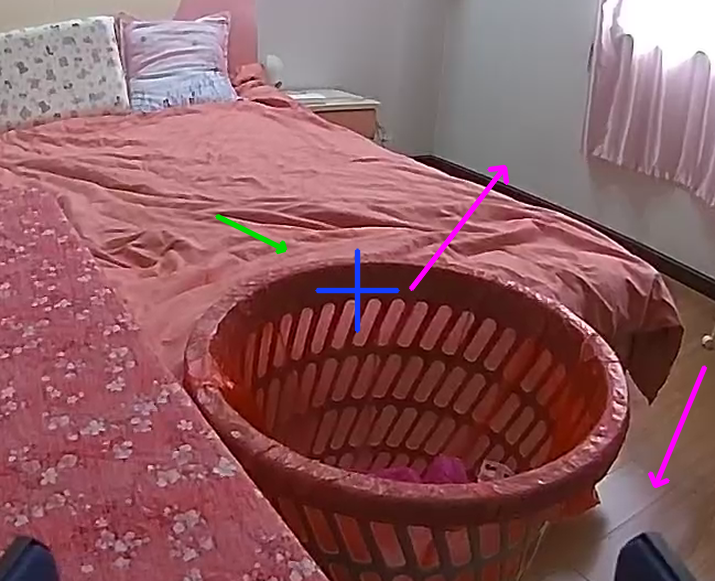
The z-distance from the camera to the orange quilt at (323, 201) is 1.51 meters.
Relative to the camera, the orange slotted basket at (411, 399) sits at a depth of 0.58 meters.
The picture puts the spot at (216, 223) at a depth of 1.34 meters.
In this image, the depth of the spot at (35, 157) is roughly 1.76 meters.
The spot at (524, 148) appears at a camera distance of 3.08 meters.
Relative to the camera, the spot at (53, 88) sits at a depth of 2.12 meters.
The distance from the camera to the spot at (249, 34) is 2.68 meters.
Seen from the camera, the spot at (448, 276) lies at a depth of 0.54 meters.
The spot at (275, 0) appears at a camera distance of 2.81 meters.
